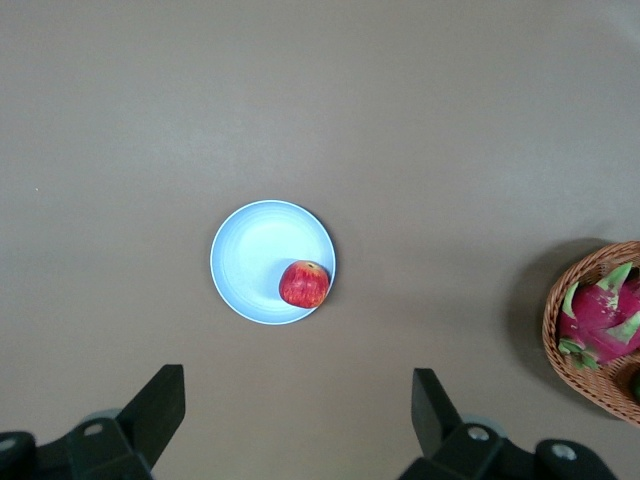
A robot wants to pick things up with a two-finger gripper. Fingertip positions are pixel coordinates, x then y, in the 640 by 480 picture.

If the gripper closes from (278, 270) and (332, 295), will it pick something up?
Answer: Yes

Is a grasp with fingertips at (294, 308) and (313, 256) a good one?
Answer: Yes

